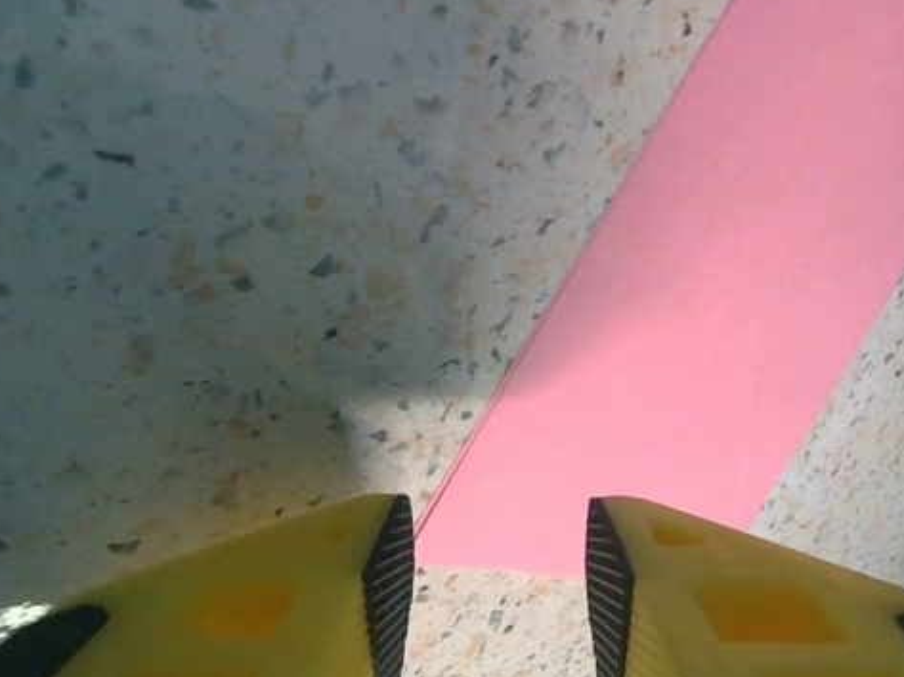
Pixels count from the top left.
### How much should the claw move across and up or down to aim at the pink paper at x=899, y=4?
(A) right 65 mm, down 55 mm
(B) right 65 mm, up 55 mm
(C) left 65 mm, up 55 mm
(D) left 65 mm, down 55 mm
B

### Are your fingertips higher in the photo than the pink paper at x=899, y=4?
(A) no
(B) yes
A

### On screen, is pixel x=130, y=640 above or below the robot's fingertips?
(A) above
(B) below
B

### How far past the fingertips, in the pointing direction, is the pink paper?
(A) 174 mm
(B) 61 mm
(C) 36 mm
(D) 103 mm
B

